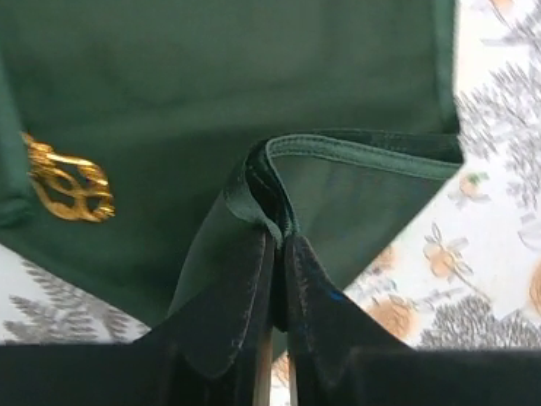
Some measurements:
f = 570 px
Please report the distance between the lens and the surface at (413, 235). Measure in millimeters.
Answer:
280 mm.
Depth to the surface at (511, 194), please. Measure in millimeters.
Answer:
288 mm.
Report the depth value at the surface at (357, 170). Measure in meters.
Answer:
0.22 m.
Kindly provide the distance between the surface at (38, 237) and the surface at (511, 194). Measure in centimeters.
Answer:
22 cm.
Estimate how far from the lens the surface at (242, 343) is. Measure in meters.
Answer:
0.08 m.
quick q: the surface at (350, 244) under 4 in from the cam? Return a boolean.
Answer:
False
